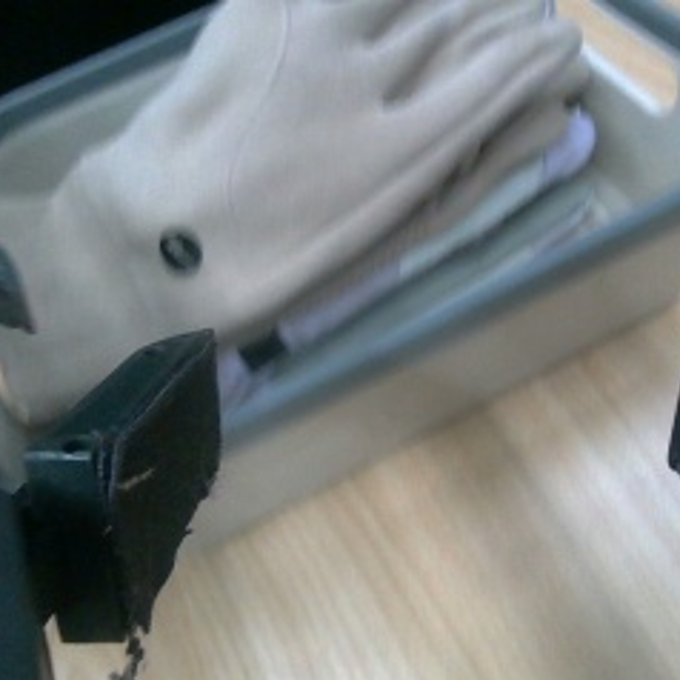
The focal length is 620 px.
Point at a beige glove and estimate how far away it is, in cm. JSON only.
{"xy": [315, 121], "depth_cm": 19.1}
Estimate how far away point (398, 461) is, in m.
0.241
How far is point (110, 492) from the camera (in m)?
0.063
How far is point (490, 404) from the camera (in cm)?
24.7
